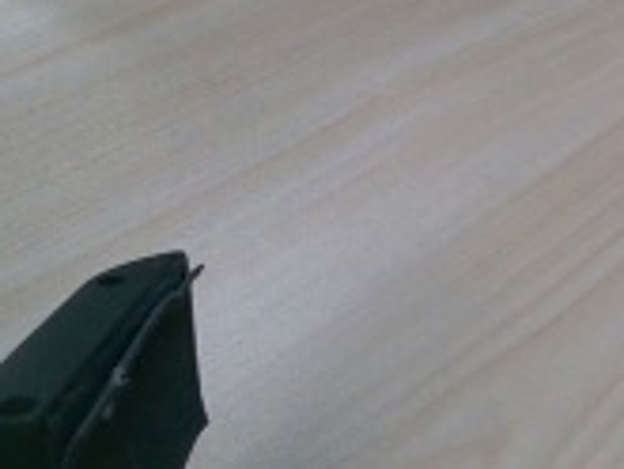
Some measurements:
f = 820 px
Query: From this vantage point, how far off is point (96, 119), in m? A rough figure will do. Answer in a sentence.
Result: The camera sees point (96, 119) at a depth of 0.18 m.
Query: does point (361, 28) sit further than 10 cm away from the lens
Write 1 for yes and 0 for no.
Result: 1
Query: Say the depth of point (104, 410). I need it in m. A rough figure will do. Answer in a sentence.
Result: From where the picture was taken, point (104, 410) is about 0.08 m away.
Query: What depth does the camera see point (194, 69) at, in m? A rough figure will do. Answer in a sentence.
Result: Point (194, 69) is at a depth of 0.19 m.
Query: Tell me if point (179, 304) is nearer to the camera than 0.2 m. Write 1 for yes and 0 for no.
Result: 1
